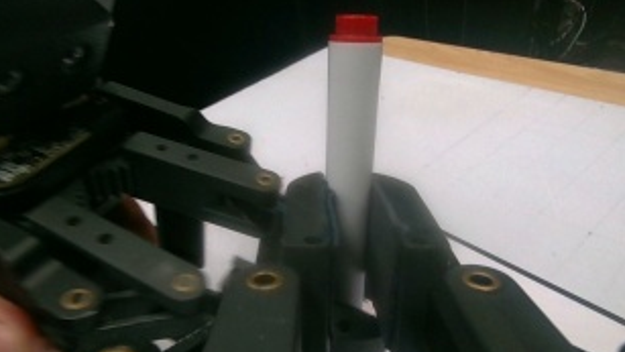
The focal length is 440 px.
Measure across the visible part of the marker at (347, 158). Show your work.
Real size ≈ 1.0 cm
Edges: (326, 158), (373, 159)
Apparent size = sqrt((373 - 326)^2 + (159 - 158)^2) = 47 px
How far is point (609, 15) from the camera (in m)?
1.22
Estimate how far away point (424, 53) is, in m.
0.53
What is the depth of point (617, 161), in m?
0.30
